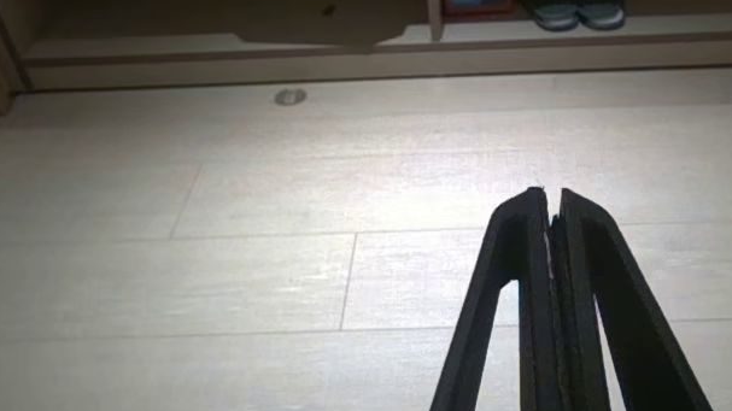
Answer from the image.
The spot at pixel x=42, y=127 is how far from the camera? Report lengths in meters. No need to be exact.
1.5 meters
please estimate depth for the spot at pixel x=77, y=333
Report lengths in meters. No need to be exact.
1.1 meters
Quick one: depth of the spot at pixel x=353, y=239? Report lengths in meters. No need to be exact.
1.2 meters
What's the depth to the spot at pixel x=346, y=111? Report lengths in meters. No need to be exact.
1.5 meters
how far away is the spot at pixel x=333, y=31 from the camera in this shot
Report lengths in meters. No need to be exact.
1.6 meters
